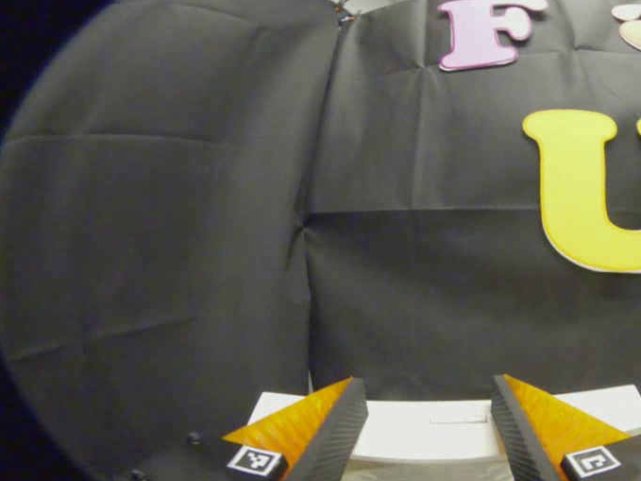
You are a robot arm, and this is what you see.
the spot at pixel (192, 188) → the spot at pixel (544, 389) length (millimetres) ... 847
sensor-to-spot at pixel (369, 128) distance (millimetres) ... 721
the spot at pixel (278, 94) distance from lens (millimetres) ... 729
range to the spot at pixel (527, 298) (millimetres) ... 441
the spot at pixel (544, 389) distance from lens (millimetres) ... 388
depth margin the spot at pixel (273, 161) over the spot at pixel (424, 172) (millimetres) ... 131
